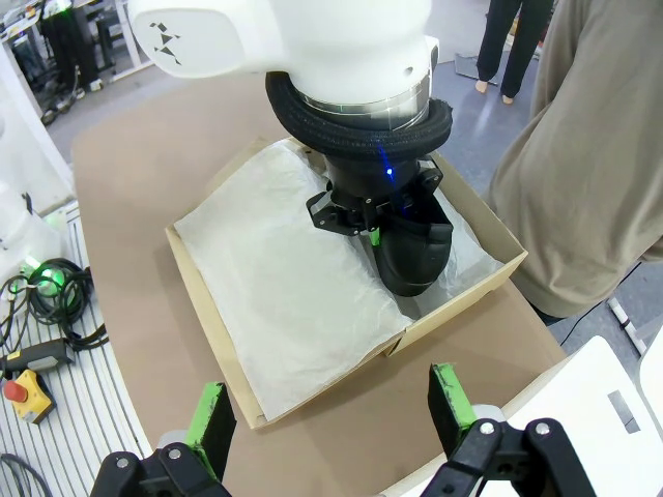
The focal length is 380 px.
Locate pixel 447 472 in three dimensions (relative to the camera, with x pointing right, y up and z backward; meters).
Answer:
(0.028, -0.048, -0.074)

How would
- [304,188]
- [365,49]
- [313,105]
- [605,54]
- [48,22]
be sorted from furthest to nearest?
[48,22]
[304,188]
[605,54]
[313,105]
[365,49]

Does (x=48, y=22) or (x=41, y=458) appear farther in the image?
(x=48, y=22)

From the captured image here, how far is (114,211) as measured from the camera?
658 mm

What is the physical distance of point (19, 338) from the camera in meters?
0.588

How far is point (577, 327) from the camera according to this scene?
1.257m

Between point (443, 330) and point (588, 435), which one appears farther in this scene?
point (443, 330)

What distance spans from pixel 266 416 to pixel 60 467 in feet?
1.453

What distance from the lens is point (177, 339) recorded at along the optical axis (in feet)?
1.721

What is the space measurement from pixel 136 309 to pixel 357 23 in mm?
551

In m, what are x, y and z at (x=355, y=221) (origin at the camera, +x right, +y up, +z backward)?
(0.027, 0.035, -0.334)

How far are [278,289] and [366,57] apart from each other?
36.2 centimetres

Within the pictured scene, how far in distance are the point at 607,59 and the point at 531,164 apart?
20.4cm

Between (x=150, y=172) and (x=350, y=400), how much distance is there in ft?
1.880

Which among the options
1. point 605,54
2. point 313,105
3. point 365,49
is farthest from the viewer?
point 605,54

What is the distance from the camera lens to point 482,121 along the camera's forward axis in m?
1.816

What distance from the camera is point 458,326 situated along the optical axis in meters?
0.508

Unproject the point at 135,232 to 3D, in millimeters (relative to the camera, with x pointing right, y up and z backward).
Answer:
(-344, 50, -627)

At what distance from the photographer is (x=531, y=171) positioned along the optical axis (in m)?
0.480

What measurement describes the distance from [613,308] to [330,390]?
141.4 cm

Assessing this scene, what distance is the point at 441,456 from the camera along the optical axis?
40.4cm

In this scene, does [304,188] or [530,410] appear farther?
[304,188]

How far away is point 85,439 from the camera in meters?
0.517
